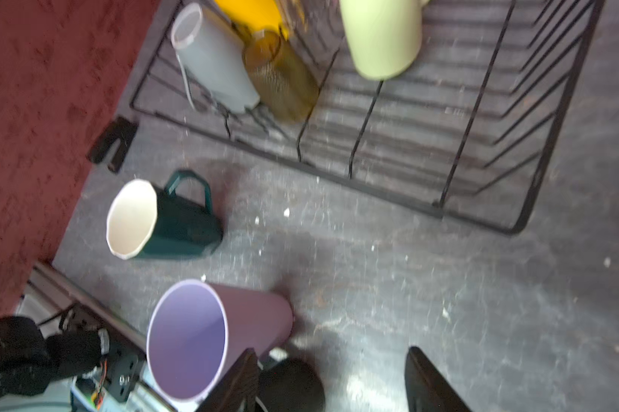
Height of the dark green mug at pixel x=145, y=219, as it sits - 0.113 m
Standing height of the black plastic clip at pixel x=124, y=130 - 0.045 m
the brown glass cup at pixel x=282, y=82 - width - 0.060 m
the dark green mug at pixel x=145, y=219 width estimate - 0.082 m
